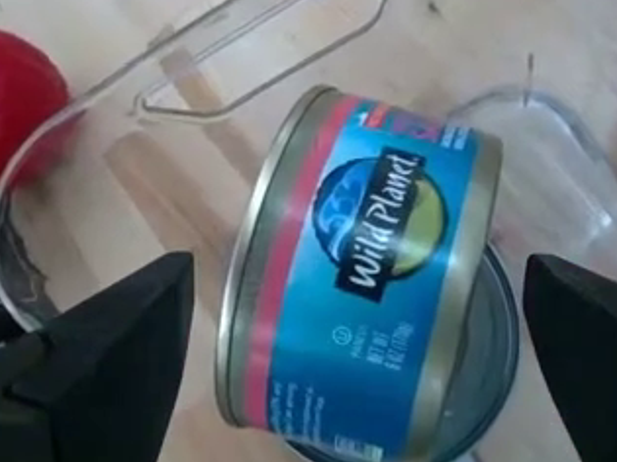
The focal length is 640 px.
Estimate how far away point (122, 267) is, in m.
0.263
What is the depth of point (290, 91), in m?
0.258
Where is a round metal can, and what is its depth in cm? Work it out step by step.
Pixel: (363, 235)
Edges: (235, 250), (468, 304)
Span in the image = sqrt((468 - 235)^2 + (304 - 250)^2) = 239 px
Actual span ≈ 4.2 cm
Distance = focal length * actual span / span in the image = 640 * 4.2 / 239 = 11.2 cm
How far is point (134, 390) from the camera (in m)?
0.079
